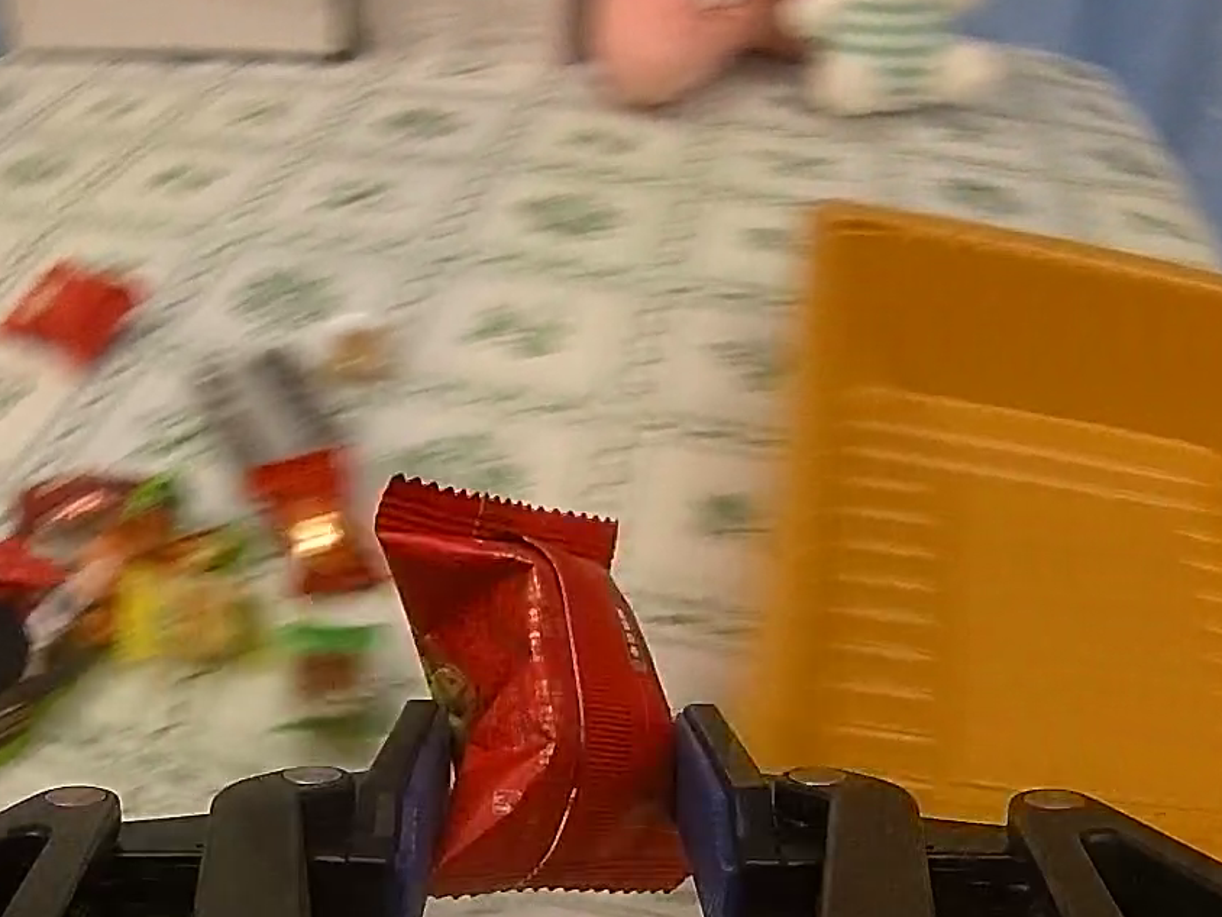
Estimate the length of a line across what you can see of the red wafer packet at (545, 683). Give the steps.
Real size ≈ 2.9 cm
Endpoints: (438, 698), (653, 668)
Size in the image = √((653 - 438)² + (698 - 668)²) = 217 px
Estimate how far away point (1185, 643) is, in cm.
30.6
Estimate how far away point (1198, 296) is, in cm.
35.4
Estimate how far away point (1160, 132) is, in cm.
75.3
